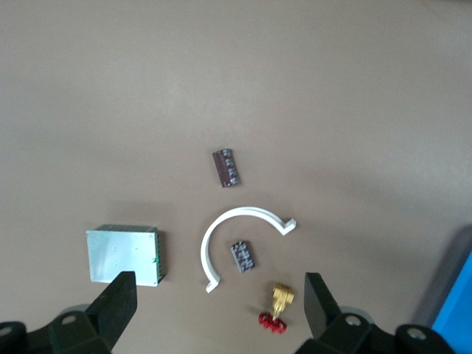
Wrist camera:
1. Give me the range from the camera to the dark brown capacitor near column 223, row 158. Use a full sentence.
The dark brown capacitor near column 223, row 158 appears at a camera distance of 46.7 centimeters.
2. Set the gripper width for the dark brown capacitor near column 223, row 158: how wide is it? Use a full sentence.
A gripper closing on the dark brown capacitor near column 223, row 158 needs an opening of about 3.1 centimeters.
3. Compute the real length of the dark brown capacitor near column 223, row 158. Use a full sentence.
Measured end to end, the dark brown capacitor near column 223, row 158 is approximately 6.2 centimeters.
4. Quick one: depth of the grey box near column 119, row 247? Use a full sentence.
The scene depth at the grey box near column 119, row 247 is 50.6 centimeters.
